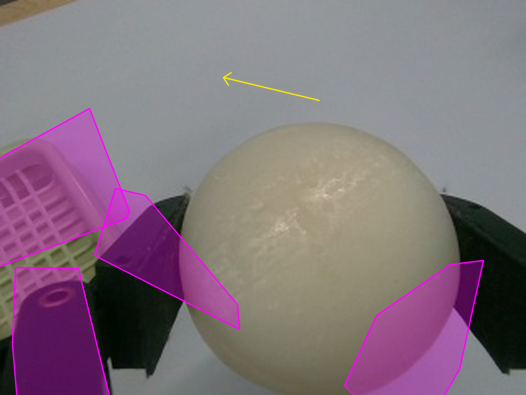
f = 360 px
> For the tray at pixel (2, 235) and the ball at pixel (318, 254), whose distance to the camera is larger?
the tray
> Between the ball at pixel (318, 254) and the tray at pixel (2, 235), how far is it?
7.7 in
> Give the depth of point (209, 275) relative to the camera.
2.9 in
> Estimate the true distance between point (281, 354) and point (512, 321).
1.8 in
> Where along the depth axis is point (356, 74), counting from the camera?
10.9 in
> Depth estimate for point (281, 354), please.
2.7 in
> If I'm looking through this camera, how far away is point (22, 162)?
8.1 in
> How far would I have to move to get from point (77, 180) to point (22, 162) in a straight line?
1.6 in
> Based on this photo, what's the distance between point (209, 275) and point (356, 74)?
9.7 in
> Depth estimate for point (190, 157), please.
9.4 in
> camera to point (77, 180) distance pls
7.6 in
